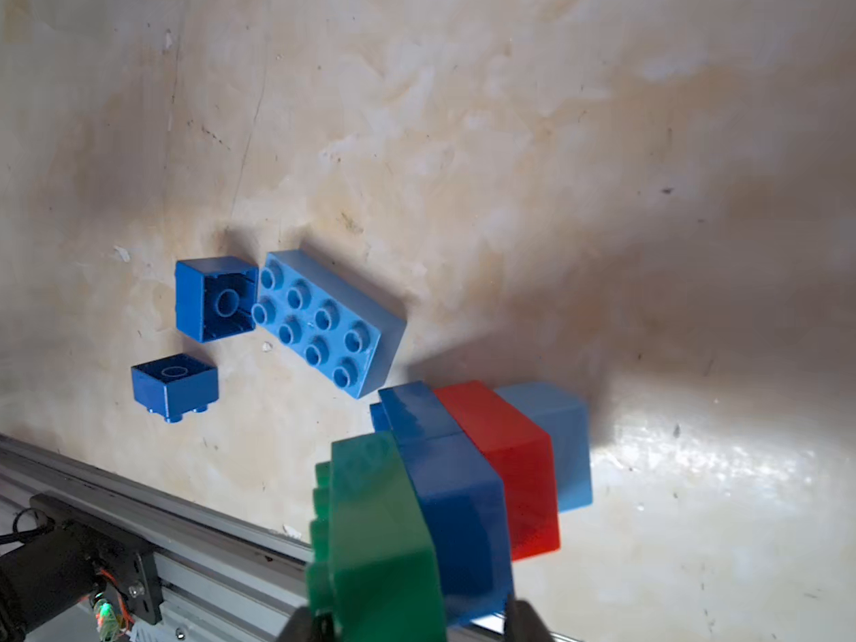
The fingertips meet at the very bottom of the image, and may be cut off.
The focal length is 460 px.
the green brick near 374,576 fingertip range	2.2 centimeters
